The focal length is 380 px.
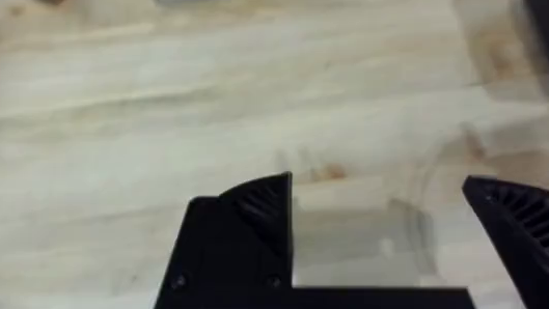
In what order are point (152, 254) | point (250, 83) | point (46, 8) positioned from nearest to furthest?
point (152, 254) → point (250, 83) → point (46, 8)

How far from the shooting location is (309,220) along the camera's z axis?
421 millimetres

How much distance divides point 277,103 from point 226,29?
0.120 metres

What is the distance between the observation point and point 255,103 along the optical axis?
1.506ft

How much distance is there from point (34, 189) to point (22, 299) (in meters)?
0.119

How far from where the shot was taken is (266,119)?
0.453 meters

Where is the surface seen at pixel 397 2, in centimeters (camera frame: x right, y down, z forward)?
(16.0, -19.7, 48.2)

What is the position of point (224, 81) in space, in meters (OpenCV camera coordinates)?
(-0.061, -0.090, 0.468)

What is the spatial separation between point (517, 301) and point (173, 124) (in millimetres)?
429

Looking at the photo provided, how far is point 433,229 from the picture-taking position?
411mm

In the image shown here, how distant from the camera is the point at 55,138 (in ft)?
1.519

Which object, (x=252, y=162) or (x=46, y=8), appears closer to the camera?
(x=252, y=162)

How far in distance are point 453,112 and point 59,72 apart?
0.484 meters

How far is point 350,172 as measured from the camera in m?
0.432

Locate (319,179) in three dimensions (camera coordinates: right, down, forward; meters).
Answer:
(0.052, 0.029, 0.432)

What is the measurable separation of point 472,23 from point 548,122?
6.04 inches

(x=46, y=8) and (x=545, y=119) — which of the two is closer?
(x=545, y=119)

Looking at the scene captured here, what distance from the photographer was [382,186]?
1.397ft

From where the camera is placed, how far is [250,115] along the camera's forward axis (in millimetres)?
456

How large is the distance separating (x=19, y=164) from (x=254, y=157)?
0.275m

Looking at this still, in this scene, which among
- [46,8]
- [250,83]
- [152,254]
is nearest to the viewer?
[152,254]

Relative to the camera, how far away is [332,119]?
0.448 metres
